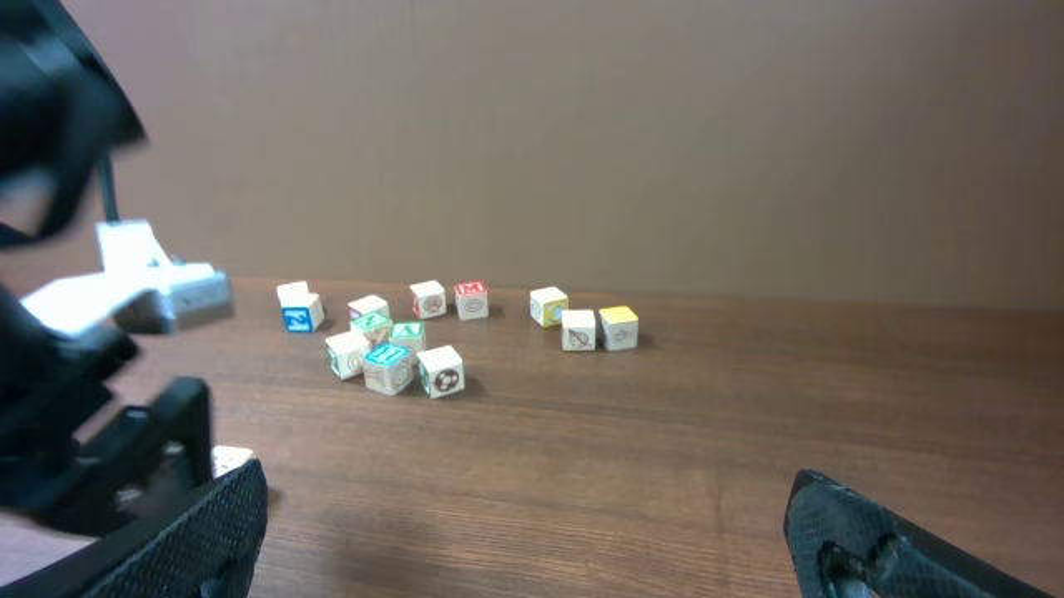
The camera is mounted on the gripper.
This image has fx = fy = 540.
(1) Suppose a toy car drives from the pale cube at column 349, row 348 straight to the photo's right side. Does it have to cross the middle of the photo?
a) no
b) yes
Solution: b
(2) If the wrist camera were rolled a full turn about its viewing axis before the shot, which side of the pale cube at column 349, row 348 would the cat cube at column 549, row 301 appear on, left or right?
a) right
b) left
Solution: a
